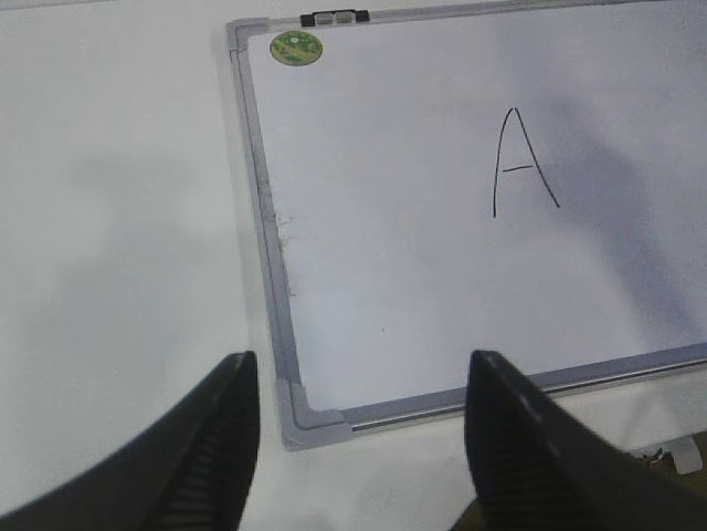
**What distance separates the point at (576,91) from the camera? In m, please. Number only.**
0.552

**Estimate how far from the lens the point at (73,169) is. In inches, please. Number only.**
18.8

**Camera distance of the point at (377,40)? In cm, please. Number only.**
57.6

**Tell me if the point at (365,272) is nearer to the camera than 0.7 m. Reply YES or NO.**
YES

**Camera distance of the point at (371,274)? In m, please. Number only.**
0.433

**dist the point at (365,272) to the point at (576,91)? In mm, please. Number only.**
303

